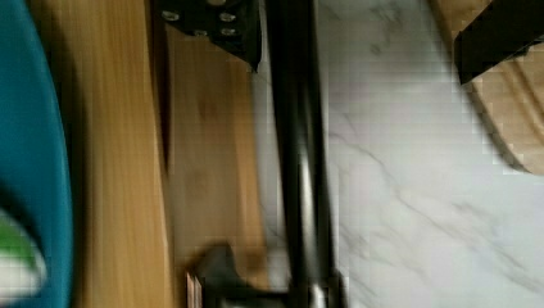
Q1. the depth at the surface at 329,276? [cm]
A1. Around 17 cm.

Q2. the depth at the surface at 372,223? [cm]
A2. Around 25 cm.

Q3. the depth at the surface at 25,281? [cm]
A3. Around 12 cm.

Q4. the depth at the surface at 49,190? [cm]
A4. Around 12 cm.

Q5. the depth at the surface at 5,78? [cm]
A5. Around 13 cm.

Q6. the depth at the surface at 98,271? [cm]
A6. Around 14 cm.

